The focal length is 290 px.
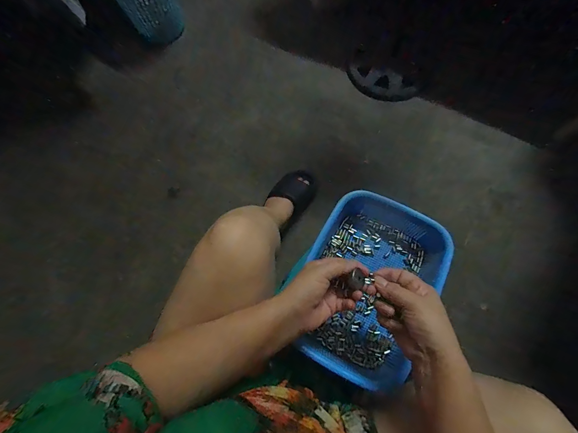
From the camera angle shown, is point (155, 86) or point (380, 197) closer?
point (380, 197)

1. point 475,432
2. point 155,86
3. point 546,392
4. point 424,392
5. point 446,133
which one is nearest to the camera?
point 475,432

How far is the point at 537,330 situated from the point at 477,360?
6.15 inches

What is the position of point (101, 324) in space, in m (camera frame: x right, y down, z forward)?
(-0.595, 0.343, 0.912)

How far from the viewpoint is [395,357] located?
0.47 metres

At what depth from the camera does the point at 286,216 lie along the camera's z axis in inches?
28.63

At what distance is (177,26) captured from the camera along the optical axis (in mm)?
1030

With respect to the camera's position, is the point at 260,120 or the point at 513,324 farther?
the point at 260,120

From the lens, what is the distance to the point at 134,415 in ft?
0.86

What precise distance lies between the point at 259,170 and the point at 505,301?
0.85 metres

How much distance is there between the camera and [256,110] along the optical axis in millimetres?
1033

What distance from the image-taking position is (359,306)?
0.51 metres

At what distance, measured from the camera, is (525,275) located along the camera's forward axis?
741 mm

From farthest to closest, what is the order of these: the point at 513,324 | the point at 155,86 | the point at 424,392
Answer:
the point at 155,86
the point at 513,324
the point at 424,392

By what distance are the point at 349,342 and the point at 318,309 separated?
161 mm

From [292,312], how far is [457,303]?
685 millimetres

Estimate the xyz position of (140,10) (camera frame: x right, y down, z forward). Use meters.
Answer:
(-0.475, -0.661, 0.918)

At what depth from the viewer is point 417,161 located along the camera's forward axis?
38.06 inches

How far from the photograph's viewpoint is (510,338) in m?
0.70

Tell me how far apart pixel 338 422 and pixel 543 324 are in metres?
0.58

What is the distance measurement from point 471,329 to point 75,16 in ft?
4.38

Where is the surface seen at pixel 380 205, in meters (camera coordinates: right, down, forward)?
(0.179, -0.022, 0.561)

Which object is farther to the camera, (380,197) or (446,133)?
(446,133)
